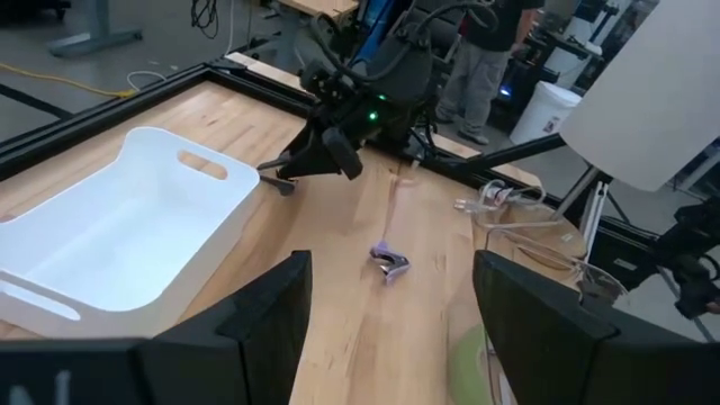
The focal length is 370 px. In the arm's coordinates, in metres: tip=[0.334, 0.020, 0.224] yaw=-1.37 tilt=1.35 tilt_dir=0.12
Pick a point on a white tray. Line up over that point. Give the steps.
White tray: pixel (114, 252)
Going straight down, the gripper lands: below the picture
Offset right in the picture ≈ -0.182 m
Offset up in the picture ≈ 0.178 m
Picture right, in the arm's axes = (cos(yaw), sin(yaw)) = (cos(-1.37), sin(-1.37)) = (0.199, -0.980)
Picture up, in the arm's axes = (-sin(yaw), cos(yaw)) = (0.980, 0.199)
Move = offset right × picture right + offset up × picture up = -0.182 × (0.199, -0.980) + 0.178 × (0.980, 0.199) = (0.138, 0.214) m
New position = tip + move = (0.334, 0.020) + (0.138, 0.214) = (0.472, 0.234) m
Length of the move = √(0.138² + 0.214²) = 0.255 m
Lined up to begin with (within 0.02 m)? 0.255 ≥ 0.02, so no
